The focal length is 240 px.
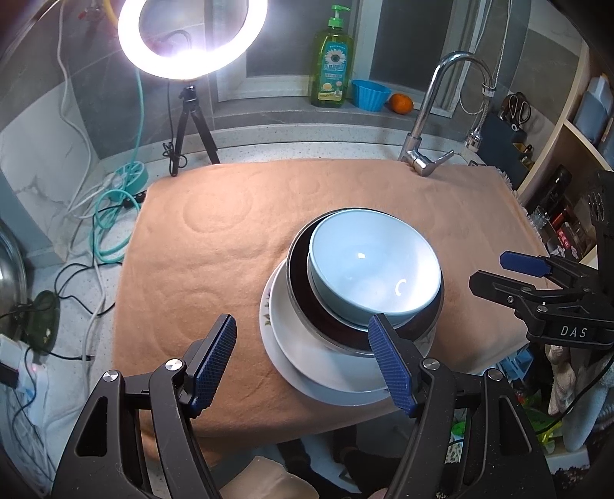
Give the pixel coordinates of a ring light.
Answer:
[191,34]

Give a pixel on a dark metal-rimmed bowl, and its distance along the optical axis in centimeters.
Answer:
(302, 291), 17.6 centimeters

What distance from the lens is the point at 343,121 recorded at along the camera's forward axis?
530mm

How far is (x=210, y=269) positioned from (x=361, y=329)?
0.22 metres

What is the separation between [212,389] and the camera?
7.5cm

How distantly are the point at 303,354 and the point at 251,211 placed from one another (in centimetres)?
23.2

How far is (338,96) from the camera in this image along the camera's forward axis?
48.5cm

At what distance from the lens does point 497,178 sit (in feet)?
1.57

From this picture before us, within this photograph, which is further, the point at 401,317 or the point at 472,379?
the point at 401,317

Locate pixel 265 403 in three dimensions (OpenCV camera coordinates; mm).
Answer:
(-40, 158, 213)

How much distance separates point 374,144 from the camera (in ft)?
1.90

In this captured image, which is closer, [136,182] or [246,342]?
[246,342]

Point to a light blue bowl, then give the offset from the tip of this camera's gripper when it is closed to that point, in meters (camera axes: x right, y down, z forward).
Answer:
[374, 264], offset (0.060, -0.027, 0.062)

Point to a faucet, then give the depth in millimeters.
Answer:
[422,164], 433 millimeters

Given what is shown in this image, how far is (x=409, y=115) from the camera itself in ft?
1.83

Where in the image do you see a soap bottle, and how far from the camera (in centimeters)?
(331, 65), 40.9 centimeters

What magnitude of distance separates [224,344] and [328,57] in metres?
0.57

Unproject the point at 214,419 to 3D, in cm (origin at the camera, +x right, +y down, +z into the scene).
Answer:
(-9.5, 17.6, 19.6)

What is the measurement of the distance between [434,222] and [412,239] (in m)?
0.23

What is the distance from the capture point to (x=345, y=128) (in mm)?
537

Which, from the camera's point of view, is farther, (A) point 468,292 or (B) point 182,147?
(B) point 182,147

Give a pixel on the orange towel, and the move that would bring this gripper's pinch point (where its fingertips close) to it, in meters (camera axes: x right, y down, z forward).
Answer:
[200, 268], offset (-0.137, -0.016, 0.164)

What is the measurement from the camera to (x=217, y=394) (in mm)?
212
